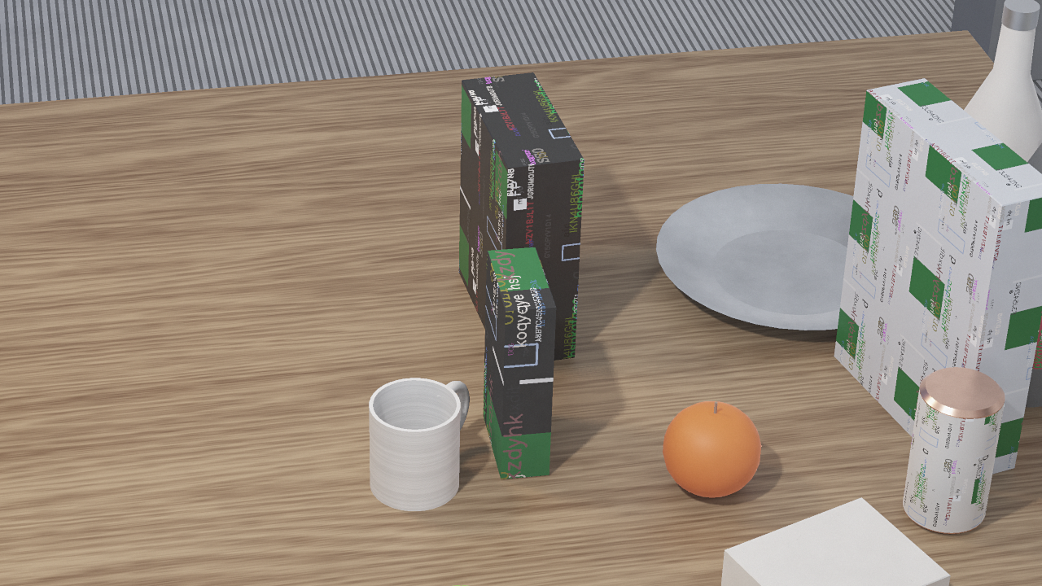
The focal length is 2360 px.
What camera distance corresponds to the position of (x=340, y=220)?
2250mm

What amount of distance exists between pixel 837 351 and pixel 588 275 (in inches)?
9.82

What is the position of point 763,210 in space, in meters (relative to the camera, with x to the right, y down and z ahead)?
(0.233, -0.079, 2.263)

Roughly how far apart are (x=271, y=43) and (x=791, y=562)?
231.0cm

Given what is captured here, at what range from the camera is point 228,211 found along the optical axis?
2.26m

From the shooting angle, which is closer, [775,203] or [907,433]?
[907,433]

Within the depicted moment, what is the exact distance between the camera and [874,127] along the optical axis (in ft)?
6.35

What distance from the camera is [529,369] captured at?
6.121 feet

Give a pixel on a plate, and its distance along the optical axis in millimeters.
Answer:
(762, 253), 2214 millimeters

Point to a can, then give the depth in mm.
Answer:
[953,450], 1829 mm

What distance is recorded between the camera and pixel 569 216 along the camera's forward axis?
1.99m

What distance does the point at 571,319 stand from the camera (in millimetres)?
2045

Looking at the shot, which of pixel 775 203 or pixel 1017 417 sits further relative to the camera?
pixel 775 203

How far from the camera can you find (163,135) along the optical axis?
7.798ft

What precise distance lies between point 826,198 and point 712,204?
0.11 m

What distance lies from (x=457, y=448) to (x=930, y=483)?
1.227 feet

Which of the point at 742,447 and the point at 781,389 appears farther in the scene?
the point at 781,389

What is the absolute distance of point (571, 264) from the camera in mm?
2013

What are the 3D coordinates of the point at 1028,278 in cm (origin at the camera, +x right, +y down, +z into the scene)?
(39.5, -1.1, 184.1)
